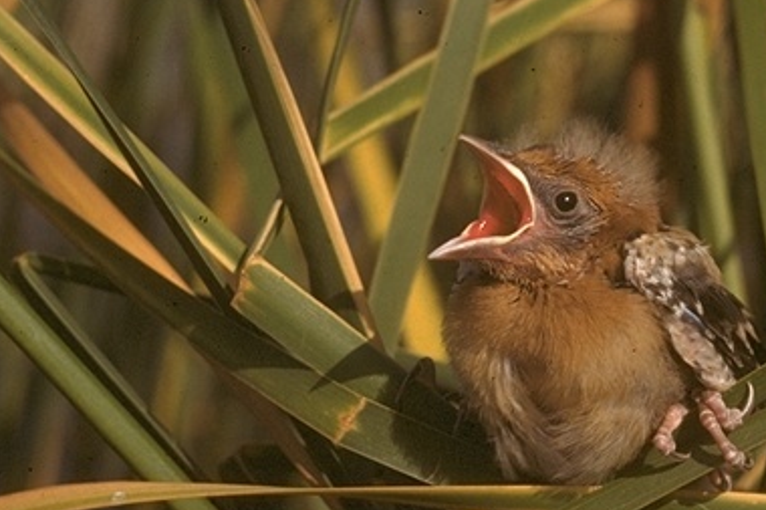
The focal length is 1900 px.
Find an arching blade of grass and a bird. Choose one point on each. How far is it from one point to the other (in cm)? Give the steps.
Arching blade of grass: at (43, 351), depth ≈ 40.3 cm
Bird: at (591, 315), depth ≈ 40.6 cm
Gap in the image plane ≈ 11.7 cm
Depth gap = 40.6 − 40.3 = 0.3 cm
Straight-line distance = √(gap in the image plane² + depth gap²) = √(11.7² + 0.3²) = 11.7 cm
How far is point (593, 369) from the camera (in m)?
0.40
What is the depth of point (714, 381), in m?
0.40
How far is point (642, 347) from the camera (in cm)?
40.4
